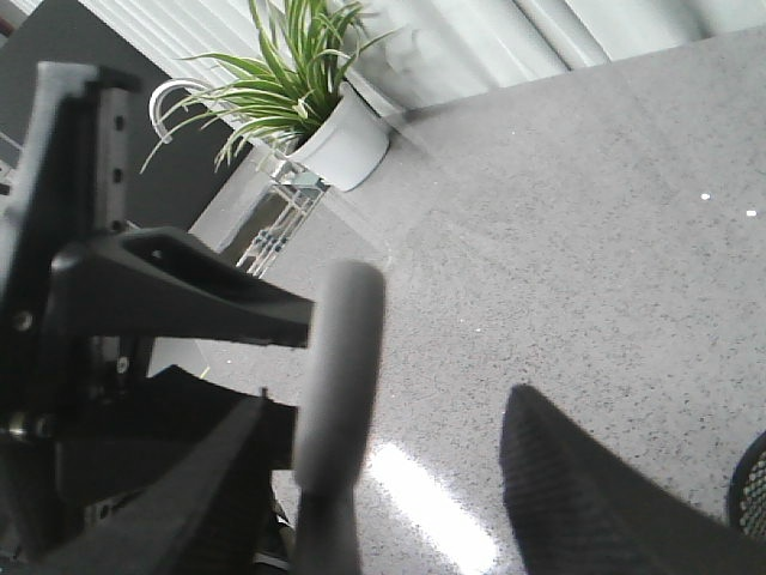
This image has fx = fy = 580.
Aligning the claw with the blurred grey scissors handle at (340, 358) in the gripper's own frame takes 0.8 centimeters left and 3.2 centimeters up.
